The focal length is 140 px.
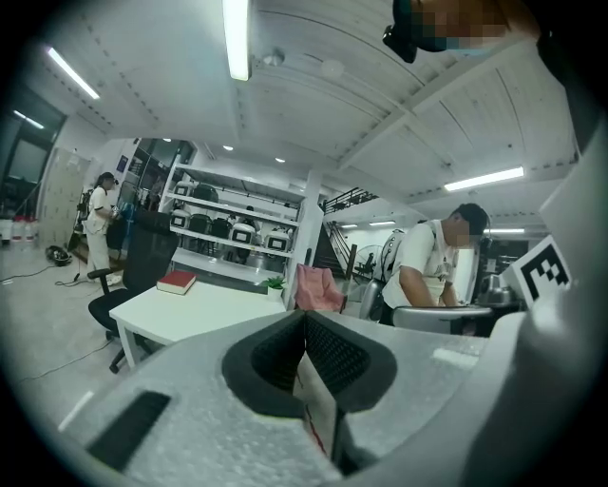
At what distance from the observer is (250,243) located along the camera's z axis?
174.7 centimetres

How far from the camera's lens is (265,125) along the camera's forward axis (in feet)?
6.430

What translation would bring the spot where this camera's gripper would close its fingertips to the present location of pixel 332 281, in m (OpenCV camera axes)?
(0.468, 0.637, 2.241)

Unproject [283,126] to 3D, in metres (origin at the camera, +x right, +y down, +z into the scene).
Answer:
(-0.342, -1.848, 1.957)

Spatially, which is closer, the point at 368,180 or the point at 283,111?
the point at 283,111

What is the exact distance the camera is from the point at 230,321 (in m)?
0.604

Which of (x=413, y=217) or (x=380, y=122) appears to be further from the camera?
(x=413, y=217)

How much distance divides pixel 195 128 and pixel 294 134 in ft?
6.334

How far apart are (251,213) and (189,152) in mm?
7238

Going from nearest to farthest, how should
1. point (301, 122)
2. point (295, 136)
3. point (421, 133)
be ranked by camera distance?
1. point (421, 133)
2. point (301, 122)
3. point (295, 136)

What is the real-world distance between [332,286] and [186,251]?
8.127 ft

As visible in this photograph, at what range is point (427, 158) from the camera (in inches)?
67.50

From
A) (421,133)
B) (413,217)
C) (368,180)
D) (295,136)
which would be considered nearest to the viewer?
(421,133)

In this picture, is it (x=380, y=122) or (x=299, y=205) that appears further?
(x=299, y=205)

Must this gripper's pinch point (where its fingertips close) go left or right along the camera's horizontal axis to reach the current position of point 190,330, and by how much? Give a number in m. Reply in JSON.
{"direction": "left", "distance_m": 0.472}

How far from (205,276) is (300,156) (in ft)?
9.116

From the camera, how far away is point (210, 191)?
171.4 cm

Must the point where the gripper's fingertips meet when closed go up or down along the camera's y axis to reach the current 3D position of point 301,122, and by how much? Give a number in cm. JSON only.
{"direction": "up", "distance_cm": 184.7}

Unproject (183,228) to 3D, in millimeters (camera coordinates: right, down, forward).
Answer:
(-1683, -159, 1655)

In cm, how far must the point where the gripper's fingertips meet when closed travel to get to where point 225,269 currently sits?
208.8

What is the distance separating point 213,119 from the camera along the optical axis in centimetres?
178.5

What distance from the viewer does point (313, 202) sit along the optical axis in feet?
8.190

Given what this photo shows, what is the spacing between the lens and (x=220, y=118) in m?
1.785

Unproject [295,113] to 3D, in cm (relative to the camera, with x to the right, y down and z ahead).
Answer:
(-12.6, -181.4, 166.7)

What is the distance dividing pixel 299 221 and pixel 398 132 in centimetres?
203.0

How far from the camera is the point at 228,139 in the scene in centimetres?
213.2

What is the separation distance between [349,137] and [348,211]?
4.168 meters
